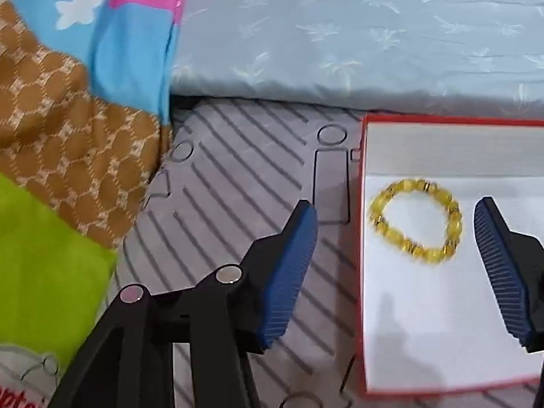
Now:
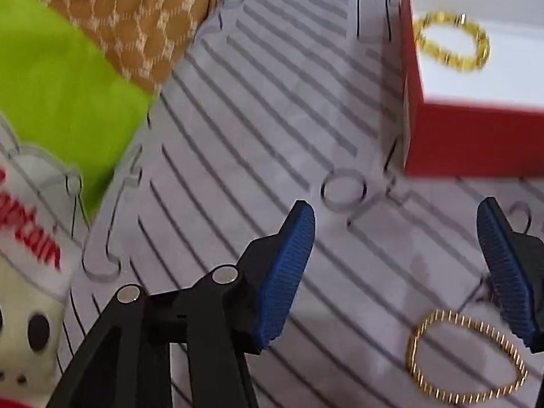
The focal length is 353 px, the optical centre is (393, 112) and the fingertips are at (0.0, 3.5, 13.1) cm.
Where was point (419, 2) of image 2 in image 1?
[381, 169]
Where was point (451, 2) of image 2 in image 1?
[419, 166]
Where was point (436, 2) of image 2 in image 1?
[401, 169]
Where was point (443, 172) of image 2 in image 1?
[401, 394]
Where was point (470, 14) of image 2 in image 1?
[441, 177]
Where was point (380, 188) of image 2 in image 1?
out of view
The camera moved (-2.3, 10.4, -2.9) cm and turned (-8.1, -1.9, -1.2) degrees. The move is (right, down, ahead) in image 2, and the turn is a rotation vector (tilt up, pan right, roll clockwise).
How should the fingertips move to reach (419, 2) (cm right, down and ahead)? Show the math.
In image 1: (381, 169)
Lens distortion: small
With the camera's turn undone = (381, 169) rotated by (8.1, 1.9, 1.2) degrees = (392, 118)
Shift in y = 118 - 2 = 116 px
Pixels from centre = 118 - 112 = 6 px
Depth = (focal length × move down - pixels from centre × move ahead) / shift = (353 × 10.4 - 6 × (-2.9)) / 116 = (3671.2 - (-17.4)) / 116 = 3688.6 / 116 = 31.8 cm
Right of the camera ≈ 2.4 cm
Down from the camera ≈ -10.3 cm
From the fingertips = (right, down, depth) - fingertips = (2.4, -10.3, 31.8) - (0.0, 3.5, 13.1) = (2.4, -13.8, 18.7) cm
Is that point where the fingertips would close? no
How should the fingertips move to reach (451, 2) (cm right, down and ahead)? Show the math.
In image 1: (419, 166)
Lens distortion: small
With the camera's turn undone = (419, 166) rotated by (8.1, 1.9, 1.2) degrees = (430, 116)
Shift in y = 116 - 2 = 114 px
Pixels from centre = 116 - 112 = 4 px
Depth = (focal length × move down - pixels from centre × move ahead) / shift = (353 × 10.4 - 4 × (-2.9)) / 114 = (3671.2 - (-11.6)) / 114 = 3682.8 / 114 = 32.3 cm
Right of the camera ≈ 5.5 cm
Down from the camera ≈ -10.5 cm
From the fingertips = (right, down, depth) - fingertips = (5.5, -10.5, 32.3) - (0.0, 3.5, 13.1) = (5.5, -14.0, 19.2) cm
Is that point where the fingertips would close? no
